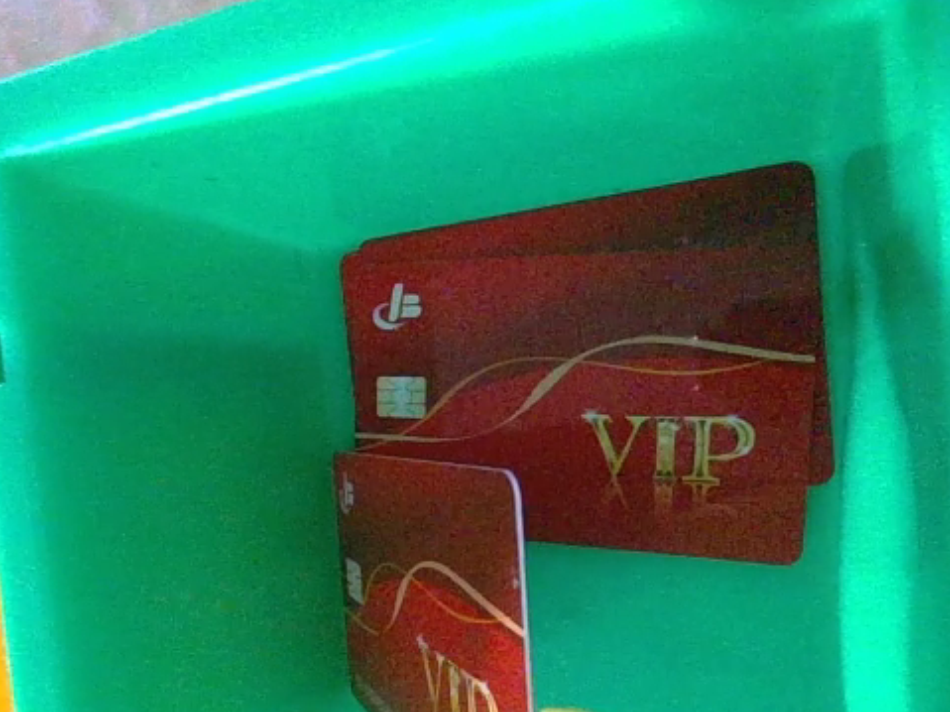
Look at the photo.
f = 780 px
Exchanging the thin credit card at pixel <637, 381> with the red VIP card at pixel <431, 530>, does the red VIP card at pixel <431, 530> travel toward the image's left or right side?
Right
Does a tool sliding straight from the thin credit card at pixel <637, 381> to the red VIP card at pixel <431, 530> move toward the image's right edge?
No
